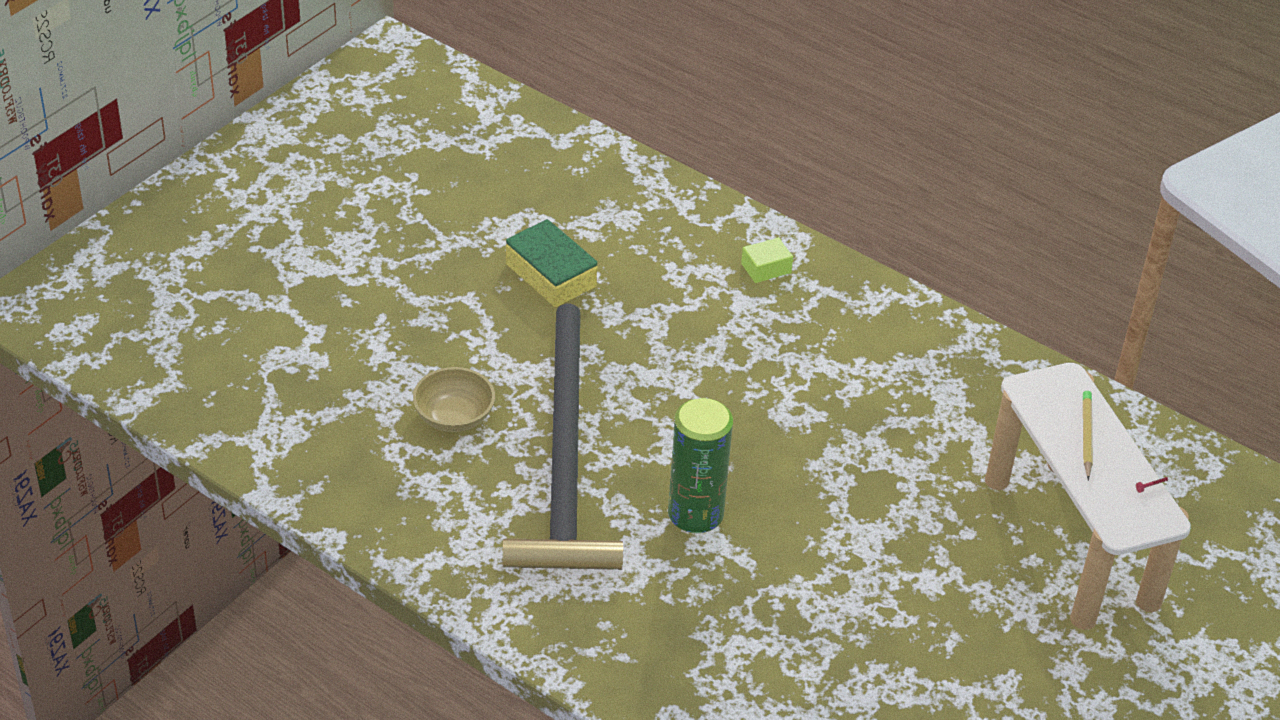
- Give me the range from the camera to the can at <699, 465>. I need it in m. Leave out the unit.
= 2.07
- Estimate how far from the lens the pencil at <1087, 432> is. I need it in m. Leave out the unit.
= 2.08
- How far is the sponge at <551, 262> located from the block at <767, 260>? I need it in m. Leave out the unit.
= 0.23
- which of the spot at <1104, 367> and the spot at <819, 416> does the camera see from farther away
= spot at <1104, 367>
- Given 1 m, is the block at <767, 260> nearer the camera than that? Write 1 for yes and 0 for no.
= 0
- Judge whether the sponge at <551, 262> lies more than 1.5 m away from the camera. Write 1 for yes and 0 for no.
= 1
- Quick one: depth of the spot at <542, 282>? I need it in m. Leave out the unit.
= 2.35
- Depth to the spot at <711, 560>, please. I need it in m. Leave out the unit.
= 2.12
